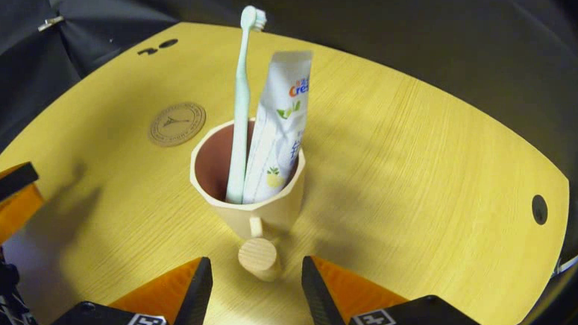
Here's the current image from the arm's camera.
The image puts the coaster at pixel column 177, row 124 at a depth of 30.9 cm.
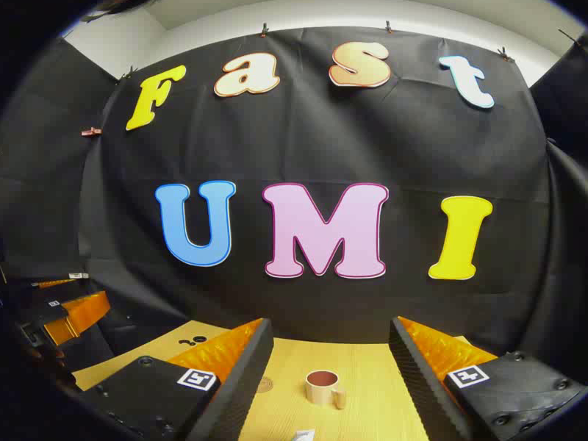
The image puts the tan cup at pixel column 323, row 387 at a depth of 38.7 cm.
